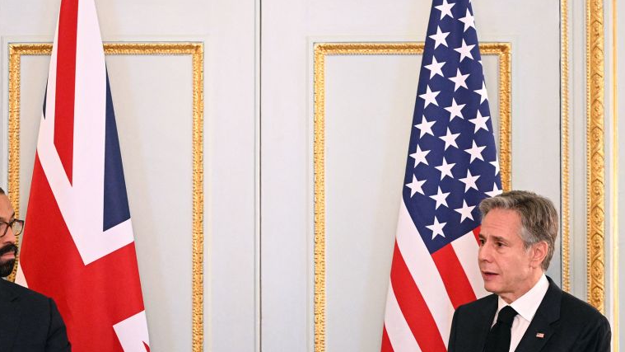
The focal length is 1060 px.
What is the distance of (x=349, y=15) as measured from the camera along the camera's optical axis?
14.2 feet

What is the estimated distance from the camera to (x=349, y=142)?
4.32m

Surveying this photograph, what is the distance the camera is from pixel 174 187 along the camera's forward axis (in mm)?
4278

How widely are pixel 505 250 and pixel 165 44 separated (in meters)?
1.65

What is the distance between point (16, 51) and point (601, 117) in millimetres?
2379

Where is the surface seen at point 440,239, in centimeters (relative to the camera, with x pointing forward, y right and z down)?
(413, 50, 25)

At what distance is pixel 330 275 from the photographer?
4312mm

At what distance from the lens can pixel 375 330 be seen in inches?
170

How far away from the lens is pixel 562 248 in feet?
14.2

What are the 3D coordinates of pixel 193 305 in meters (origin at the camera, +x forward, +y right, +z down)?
(4.27, -0.48, 0.52)

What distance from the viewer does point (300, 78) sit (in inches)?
170

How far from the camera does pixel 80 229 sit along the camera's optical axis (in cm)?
401

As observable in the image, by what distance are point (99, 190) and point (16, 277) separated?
474mm

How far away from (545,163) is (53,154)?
1.97 meters

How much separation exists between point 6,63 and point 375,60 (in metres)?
1.51

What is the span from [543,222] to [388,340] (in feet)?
2.94

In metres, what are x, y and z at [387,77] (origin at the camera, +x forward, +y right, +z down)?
(4.35, 0.31, -0.40)

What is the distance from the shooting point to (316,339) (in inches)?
169
